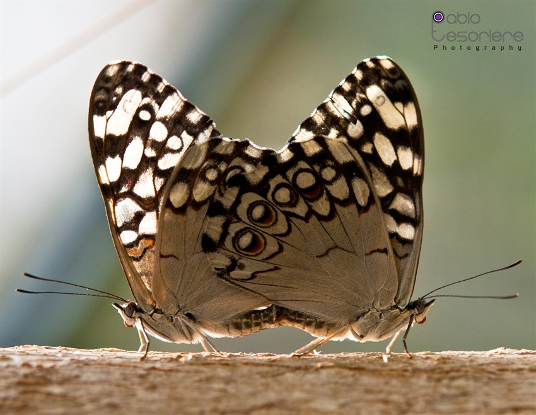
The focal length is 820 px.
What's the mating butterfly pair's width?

4.7 centimetres

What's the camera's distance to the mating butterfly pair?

12.0 centimetres

